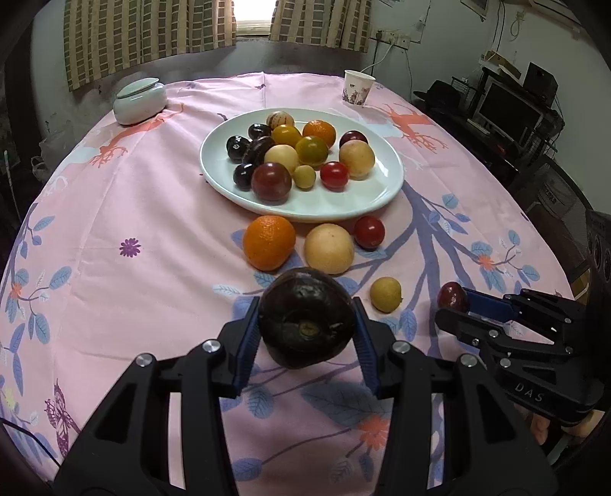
Input: Depth-wise, the pink floral cloth or the pale lidded jar: which comes first? Reply in plain English.
Output: The pink floral cloth is in front.
Input: Depth-wise, the small yellow fruit at (386, 295) or the paper cup: which comes first? Reply in plain English.
Output: The small yellow fruit is in front.
Input: Depth-wise, the red tomato or the large dark purple-black fruit at (306, 317): which comes first? Reply in plain English.
Output: The large dark purple-black fruit is in front.
Input: Depth-wise, the white oval plate or the pale yellow fruit at (328, 248): which comes first? Reply in plain English.
Output: The pale yellow fruit is in front.
Input: how far is the pale lidded jar at (140, 101) from the small yellow fruit at (386, 295) in real life
A rough figure will do. Reply in plain English.
Output: I'd say 22 inches.
Input: Find the distance between the pale yellow fruit at (328, 248) and the white oval plate at (363, 198). A rough figure will do. Reply in plain English.
Output: Around 4 inches, point to point.
Input: i wonder if the red tomato is wider than 2.2 inches
Output: No.
